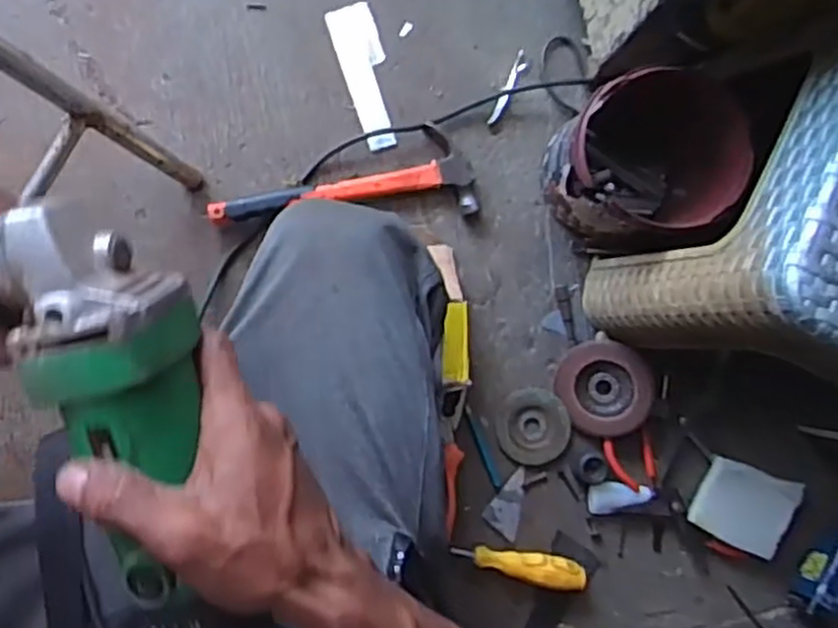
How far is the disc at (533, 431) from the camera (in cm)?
74.9
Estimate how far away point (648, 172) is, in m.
0.618
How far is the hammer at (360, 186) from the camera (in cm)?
74.8
